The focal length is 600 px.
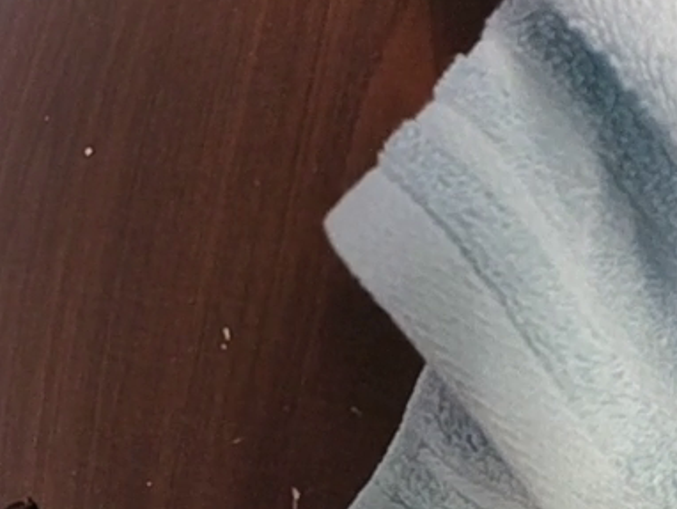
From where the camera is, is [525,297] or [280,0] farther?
[280,0]

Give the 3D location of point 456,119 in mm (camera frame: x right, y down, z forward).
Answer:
(24, -27, 116)

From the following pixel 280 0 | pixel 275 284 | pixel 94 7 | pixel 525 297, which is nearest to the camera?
pixel 525 297

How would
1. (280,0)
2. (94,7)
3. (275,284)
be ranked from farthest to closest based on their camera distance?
(94,7) > (280,0) > (275,284)

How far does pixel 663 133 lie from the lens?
0.092 m

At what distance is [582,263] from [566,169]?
1.8cm

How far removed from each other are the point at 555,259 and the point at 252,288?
84 mm

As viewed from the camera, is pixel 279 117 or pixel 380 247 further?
pixel 279 117

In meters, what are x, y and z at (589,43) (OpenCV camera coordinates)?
(0.049, -0.040, 0.103)

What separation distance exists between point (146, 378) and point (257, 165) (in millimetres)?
74

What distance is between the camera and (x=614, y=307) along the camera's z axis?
0.303ft

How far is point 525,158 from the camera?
108mm

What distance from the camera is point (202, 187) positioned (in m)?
0.176

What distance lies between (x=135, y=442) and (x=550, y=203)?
0.457 ft

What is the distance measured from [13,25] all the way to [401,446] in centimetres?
34.7

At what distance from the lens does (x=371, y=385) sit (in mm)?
131

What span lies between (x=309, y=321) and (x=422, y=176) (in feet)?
0.160

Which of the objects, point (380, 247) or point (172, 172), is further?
point (172, 172)

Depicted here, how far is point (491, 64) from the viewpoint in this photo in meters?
0.116

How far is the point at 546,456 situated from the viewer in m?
0.089

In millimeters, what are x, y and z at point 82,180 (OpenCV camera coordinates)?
(-101, -29, 219)

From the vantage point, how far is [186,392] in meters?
0.163

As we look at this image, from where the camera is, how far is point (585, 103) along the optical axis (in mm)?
104
